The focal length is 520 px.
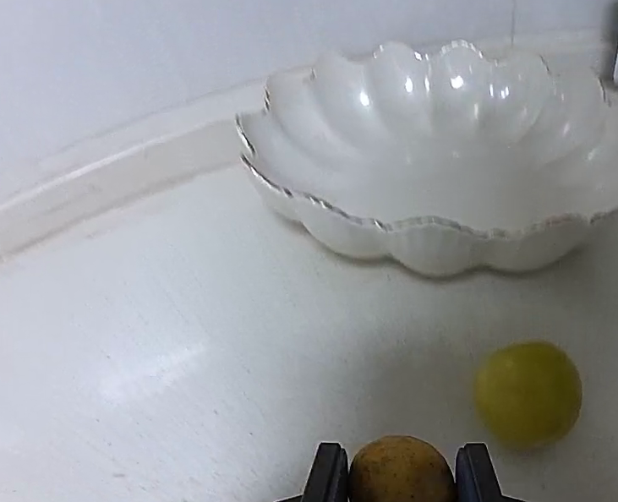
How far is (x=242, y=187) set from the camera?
1.379 feet

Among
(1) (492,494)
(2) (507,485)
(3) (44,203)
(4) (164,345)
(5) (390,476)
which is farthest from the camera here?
(3) (44,203)

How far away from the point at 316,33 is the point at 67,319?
0.998 feet

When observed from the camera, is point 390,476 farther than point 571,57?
No

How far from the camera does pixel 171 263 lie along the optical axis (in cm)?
35.7

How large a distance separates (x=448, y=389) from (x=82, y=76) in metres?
0.356

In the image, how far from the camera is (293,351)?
10.97 inches

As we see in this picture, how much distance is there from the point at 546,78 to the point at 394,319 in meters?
0.266

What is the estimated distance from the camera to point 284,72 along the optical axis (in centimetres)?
44.2

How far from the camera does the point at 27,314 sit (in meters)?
0.344

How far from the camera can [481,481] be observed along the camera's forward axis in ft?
0.300

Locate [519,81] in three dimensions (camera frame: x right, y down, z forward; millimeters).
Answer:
(175, -153, 409)

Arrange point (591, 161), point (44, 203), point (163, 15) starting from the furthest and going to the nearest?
1. point (44, 203)
2. point (163, 15)
3. point (591, 161)

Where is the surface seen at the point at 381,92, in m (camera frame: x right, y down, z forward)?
(0.059, -0.139, 0.437)

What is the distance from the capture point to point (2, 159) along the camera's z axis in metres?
0.383

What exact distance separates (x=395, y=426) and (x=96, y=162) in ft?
1.074

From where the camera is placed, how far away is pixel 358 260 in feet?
1.074

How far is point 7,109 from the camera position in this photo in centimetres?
36.4

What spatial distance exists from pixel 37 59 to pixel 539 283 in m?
0.401

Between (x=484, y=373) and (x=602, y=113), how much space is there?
261mm

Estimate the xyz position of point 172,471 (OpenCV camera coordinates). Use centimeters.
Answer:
(-7.0, 10.4, 23.1)

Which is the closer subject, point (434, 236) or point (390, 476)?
point (390, 476)

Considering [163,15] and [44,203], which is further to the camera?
[44,203]
